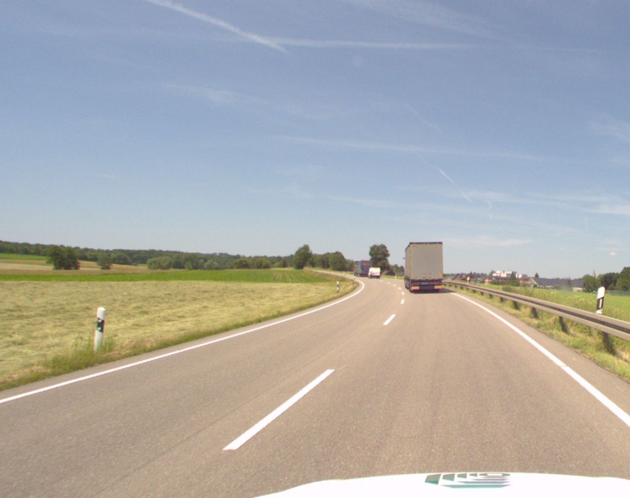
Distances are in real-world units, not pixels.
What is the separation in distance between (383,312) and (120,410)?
1592 centimetres

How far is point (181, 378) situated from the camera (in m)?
9.05

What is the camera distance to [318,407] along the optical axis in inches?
253

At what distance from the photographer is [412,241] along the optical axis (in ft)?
129

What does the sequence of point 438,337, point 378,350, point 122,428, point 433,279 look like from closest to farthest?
point 122,428, point 378,350, point 438,337, point 433,279

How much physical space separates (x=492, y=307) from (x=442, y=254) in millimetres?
17269

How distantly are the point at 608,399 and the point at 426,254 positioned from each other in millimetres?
34001

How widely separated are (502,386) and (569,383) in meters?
0.92

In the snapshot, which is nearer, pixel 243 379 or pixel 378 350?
pixel 243 379

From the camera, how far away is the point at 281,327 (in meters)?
17.3

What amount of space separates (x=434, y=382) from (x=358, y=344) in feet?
16.2

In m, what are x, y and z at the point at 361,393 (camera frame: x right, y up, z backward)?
(0.65, -1.86, -6.87)

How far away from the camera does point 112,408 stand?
7129 millimetres

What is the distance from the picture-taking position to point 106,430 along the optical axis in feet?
20.2

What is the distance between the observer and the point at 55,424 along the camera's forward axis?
6.55m

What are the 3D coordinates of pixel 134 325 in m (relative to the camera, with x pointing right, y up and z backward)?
(-7.22, -3.31, -25.44)

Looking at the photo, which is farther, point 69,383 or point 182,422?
point 69,383

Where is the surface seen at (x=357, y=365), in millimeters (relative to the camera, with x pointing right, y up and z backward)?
(793, -1982, -9103)

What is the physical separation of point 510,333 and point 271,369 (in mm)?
6261

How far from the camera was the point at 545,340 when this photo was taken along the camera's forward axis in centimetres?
1078

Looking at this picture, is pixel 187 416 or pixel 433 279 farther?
pixel 433 279

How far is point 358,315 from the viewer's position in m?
21.2

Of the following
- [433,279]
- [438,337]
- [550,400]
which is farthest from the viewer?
[433,279]
